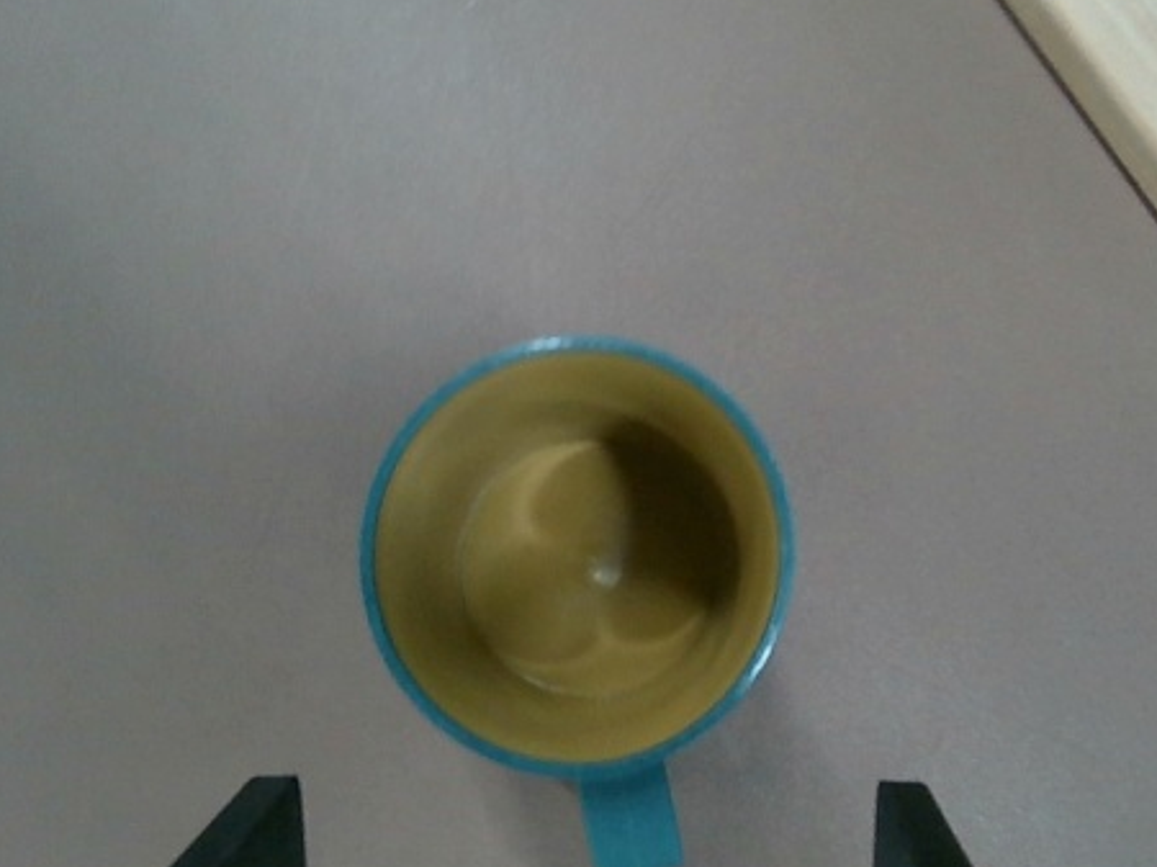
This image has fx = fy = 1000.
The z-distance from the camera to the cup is 28.2 centimetres.
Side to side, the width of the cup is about 8.3 centimetres.
